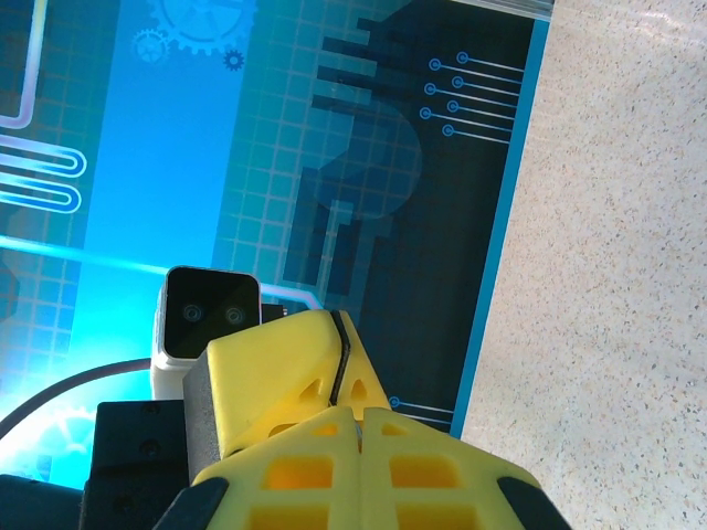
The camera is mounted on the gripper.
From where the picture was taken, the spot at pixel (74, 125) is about 633 millimeters away.
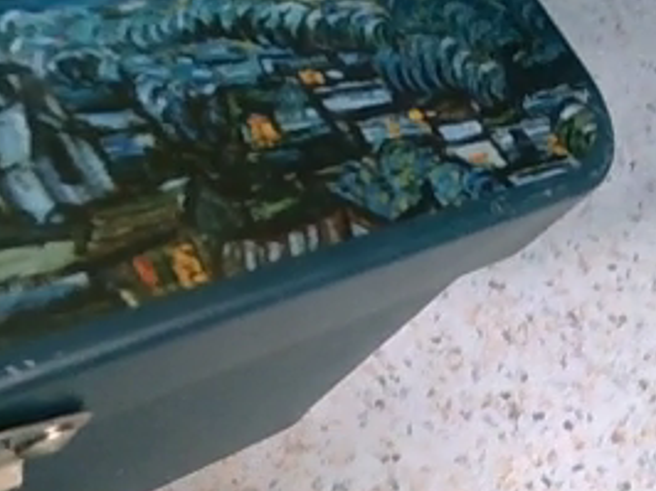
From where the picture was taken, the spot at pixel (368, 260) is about 83 millimeters away.
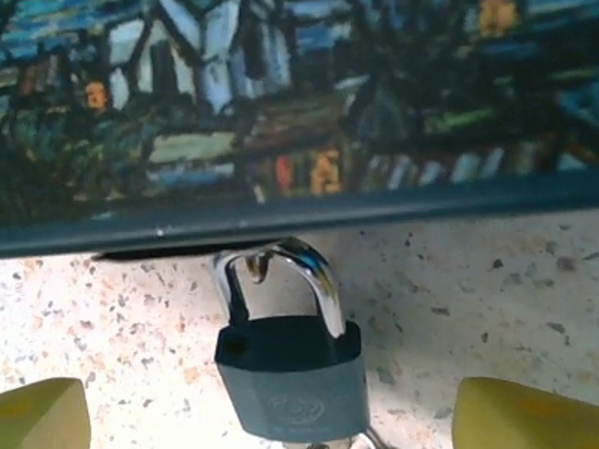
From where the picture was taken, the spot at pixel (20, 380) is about 153 millimeters away.
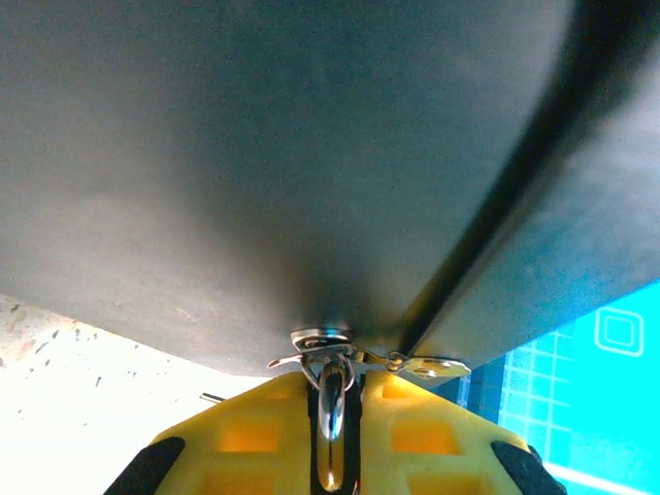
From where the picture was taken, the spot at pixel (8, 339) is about 86 millimeters away.
